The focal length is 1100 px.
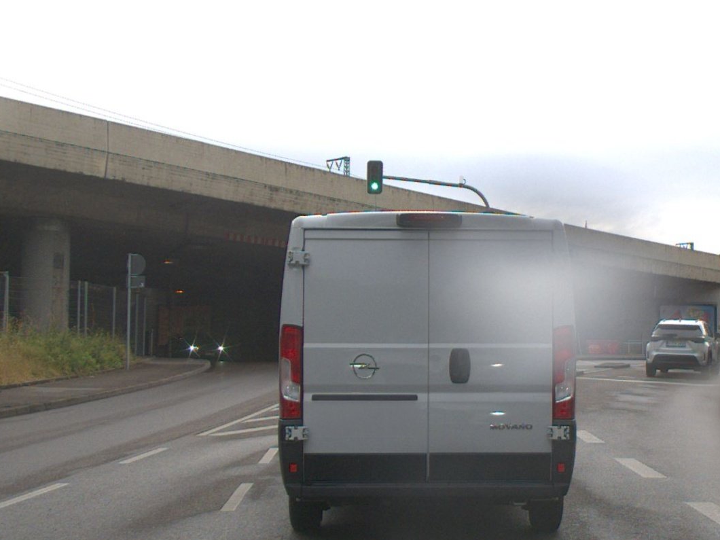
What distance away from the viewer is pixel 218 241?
43.5m

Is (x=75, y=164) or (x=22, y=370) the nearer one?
(x=22, y=370)

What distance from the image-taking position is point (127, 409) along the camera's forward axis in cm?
1992

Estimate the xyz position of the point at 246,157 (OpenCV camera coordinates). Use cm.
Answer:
(-403, -384, 3996)

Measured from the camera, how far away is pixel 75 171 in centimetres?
3491

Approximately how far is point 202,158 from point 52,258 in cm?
594

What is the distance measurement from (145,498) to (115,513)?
696mm

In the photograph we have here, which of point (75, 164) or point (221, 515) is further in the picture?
point (75, 164)

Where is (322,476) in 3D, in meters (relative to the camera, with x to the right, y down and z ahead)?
(-0.24, 1.28, 7.15)

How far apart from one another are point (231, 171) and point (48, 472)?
93.5 feet

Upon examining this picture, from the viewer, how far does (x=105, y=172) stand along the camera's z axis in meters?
35.7

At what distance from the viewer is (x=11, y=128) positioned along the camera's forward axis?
1313 inches

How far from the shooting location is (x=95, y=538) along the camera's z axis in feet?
25.9

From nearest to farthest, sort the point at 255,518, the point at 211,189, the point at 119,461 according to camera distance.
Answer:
the point at 255,518 < the point at 119,461 < the point at 211,189

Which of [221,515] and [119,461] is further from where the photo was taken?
[119,461]

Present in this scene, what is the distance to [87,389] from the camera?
936 inches

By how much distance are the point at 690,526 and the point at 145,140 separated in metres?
30.9

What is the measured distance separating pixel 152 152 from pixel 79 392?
15496 millimetres

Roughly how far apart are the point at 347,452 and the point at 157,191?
32333 millimetres

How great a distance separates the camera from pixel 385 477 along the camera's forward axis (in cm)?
715

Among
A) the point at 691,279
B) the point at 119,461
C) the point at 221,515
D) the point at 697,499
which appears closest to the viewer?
the point at 221,515

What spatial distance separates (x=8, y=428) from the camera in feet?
55.1

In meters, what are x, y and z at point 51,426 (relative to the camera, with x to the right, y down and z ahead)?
(-4.61, 2.24, 16.93)
